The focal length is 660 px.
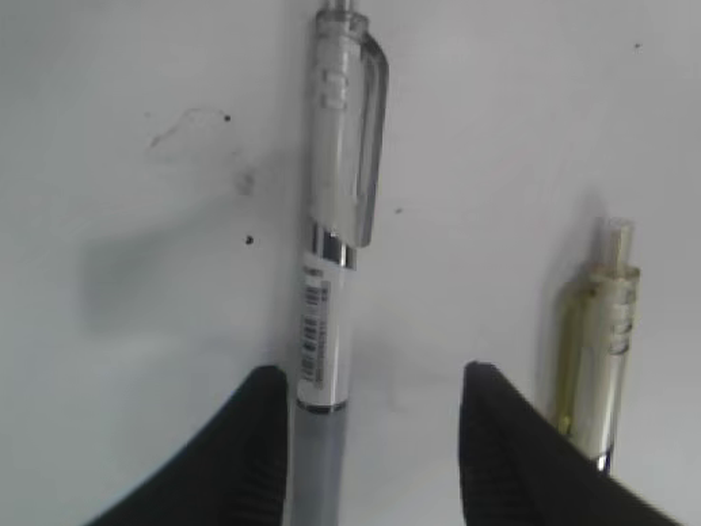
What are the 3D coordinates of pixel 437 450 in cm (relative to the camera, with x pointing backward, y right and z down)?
(-16.3, 2.1, 4.5)

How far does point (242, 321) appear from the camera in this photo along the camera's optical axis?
15.0cm

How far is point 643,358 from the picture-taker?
16.5 cm

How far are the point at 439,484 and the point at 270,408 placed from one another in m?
0.079

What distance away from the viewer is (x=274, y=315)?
150 millimetres

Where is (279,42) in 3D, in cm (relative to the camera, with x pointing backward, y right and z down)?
(-13.7, -1.5, -4.6)

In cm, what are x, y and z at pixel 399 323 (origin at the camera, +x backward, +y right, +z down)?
(-15.5, 1.1, 1.4)

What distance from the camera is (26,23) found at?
0.131m

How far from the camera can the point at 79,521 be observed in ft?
0.510

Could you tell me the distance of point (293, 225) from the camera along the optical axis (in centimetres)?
14.6

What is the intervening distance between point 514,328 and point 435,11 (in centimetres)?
7.4

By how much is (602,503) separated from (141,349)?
0.104 m

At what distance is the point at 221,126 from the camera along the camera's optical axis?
14.0 centimetres

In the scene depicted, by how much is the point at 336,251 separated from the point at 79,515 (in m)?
0.084

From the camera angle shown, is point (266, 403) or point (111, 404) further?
point (111, 404)

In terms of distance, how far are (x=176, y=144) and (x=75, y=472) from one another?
0.252ft

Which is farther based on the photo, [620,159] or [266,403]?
[620,159]

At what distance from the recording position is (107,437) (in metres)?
0.152

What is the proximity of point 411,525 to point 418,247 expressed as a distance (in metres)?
0.070

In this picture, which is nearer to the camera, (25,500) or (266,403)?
(266,403)

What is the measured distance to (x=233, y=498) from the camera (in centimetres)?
8.2
